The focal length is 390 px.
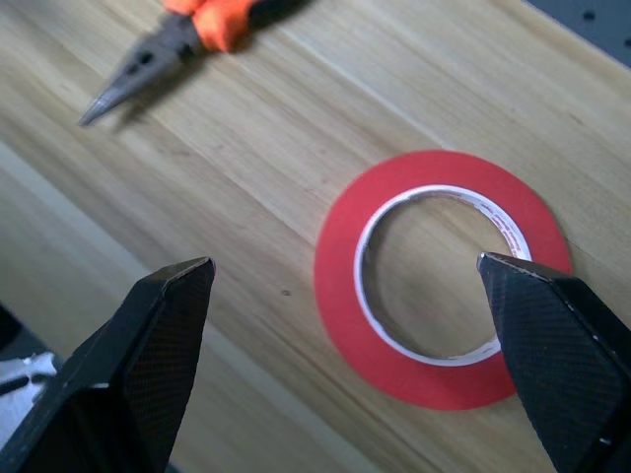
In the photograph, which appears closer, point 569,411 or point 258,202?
point 569,411

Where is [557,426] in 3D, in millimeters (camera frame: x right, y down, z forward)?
(45, 35, 69)

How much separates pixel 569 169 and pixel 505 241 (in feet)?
0.166

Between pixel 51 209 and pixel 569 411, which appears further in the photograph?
pixel 51 209

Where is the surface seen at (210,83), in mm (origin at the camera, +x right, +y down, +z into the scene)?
(-51, -78, 201)

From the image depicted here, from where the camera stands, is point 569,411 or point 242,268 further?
point 242,268

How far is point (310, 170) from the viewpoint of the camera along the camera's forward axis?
7.52 inches

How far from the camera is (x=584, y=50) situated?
206 millimetres

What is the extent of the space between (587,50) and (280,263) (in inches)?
7.88

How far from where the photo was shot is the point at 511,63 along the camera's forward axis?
0.670ft

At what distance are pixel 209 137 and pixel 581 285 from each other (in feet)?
0.554

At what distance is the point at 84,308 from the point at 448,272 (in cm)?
17.1

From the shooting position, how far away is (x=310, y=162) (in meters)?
0.192

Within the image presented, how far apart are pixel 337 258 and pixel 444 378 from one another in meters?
0.071

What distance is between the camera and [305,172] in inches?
7.52

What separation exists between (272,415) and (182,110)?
0.154 meters

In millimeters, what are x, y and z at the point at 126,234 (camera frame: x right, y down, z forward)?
(-87, 1, 185)

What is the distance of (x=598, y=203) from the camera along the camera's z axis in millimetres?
188

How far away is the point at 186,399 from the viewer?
0.079 meters

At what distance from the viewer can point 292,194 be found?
18.9 cm

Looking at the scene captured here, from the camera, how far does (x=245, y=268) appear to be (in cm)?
18.3
